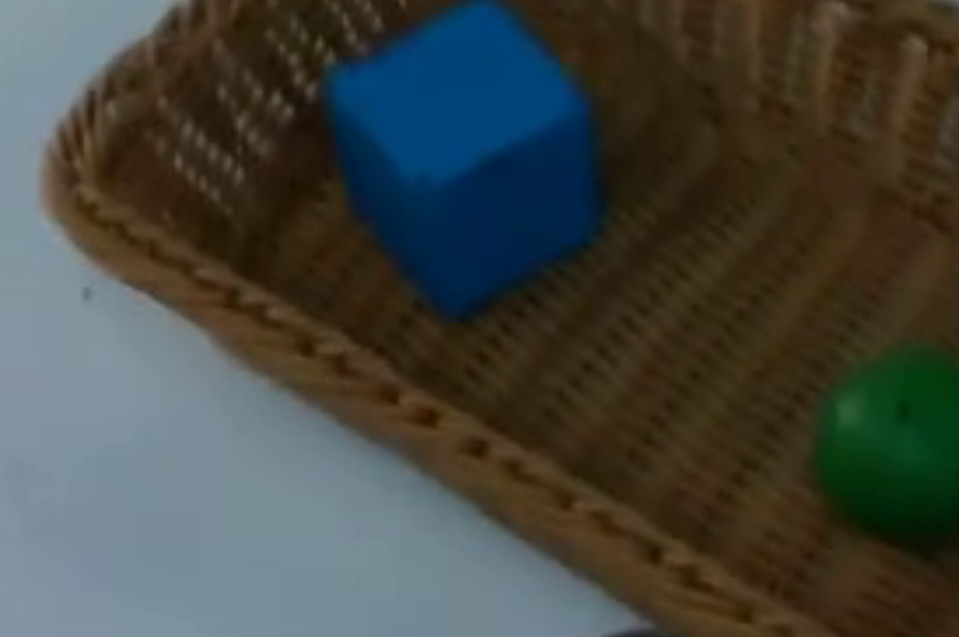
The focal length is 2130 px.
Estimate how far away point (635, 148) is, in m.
0.598
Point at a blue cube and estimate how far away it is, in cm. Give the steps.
Pixel: (463, 127)
Endpoints: (409, 35), (531, 271)
Size in the image = √((531 − 409)² + (271 − 35)²) = 266 px
Actual size ≈ 6.9 cm
Depth = focal length × actual size / size in the image = 2130 × 6.9 / 266 = 55.3 cm
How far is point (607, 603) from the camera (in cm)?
51.5
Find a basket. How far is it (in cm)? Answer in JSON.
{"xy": [852, 166], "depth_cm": 58.4}
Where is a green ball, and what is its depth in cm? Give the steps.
Pixel: (908, 428)
Endpoints: (910, 348), (910, 544)
Size in the image = 544 − 348 = 196 px
Actual size ≈ 4.5 cm
Depth = focal length × actual size / size in the image = 2130 × 4.5 / 196 = 48.9 cm
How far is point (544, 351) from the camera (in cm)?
55.0
